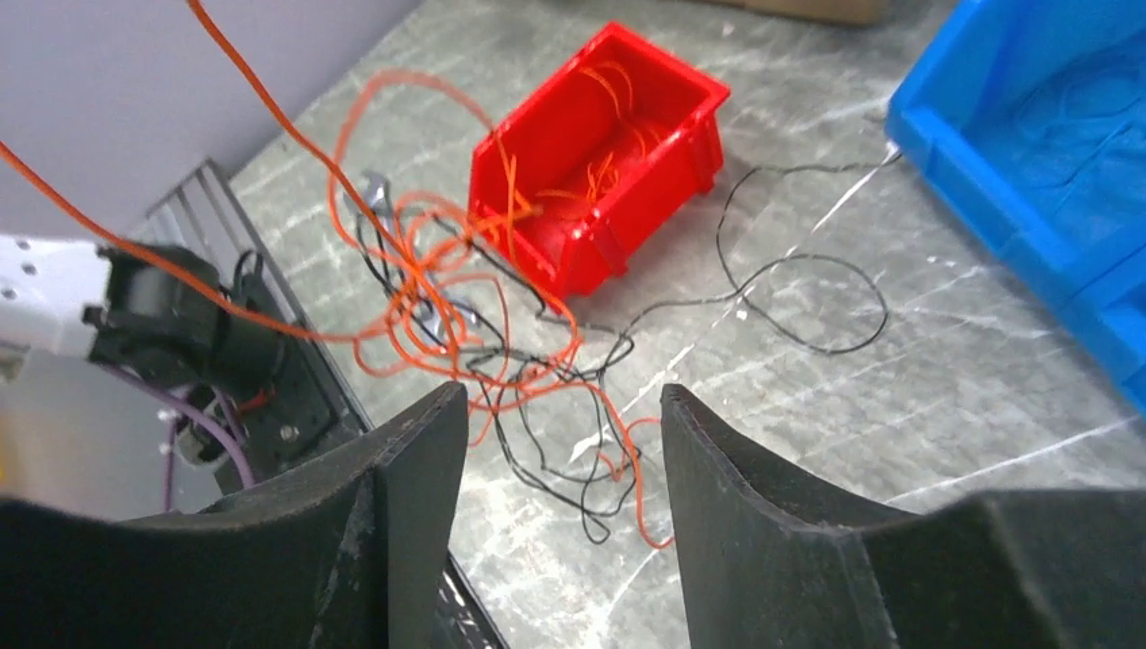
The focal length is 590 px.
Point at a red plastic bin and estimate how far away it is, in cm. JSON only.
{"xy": [595, 134], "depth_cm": 47.3}
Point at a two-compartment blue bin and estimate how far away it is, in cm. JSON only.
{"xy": [1016, 115], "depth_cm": 38.2}
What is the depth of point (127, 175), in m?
0.619
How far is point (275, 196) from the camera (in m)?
0.603
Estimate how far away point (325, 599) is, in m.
0.067
